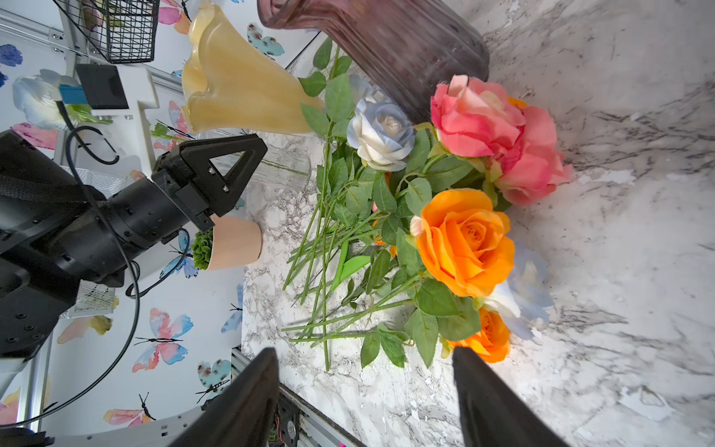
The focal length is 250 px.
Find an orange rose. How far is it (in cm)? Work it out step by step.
Location: (465, 247)
Endpoints: (432, 274), (497, 212)
Apparent size = sqrt((497 - 432)**2 + (274 - 212)**2) = 90 px
Physical size ~ 6.7 cm
Depth = focal length * physical size / apparent size = 250 * 6.7 / 90 = 18.6 cm
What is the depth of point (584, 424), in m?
0.20
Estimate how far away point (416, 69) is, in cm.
22.8
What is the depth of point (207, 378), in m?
0.73
